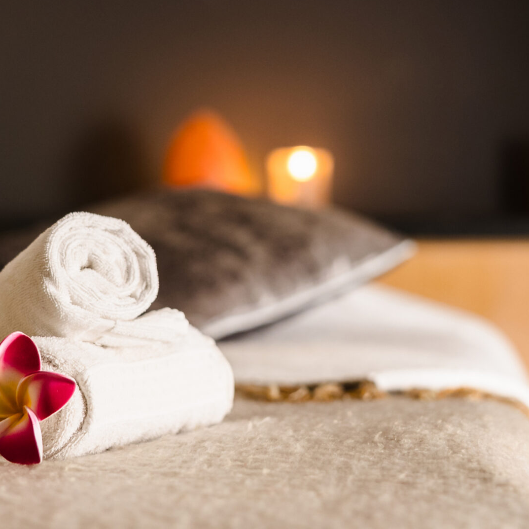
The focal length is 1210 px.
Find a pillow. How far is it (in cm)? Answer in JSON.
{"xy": [232, 257], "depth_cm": 114.1}
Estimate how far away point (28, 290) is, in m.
0.768
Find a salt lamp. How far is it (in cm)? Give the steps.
Position in the image: (208, 157)
Opposite edges: (174, 133), (259, 191)
Size in the image = sqrt((259 - 174)^2 + (191 - 133)^2) = 103 px
Actual size ≈ 14.0 cm
Distance = focal length * actual size / size in the image = 1210 * 14.0 / 103 = 164.5 cm
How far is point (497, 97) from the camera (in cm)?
176.6
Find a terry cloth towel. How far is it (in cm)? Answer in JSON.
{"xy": [33, 303], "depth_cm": 76.8}
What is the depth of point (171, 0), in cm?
178.6
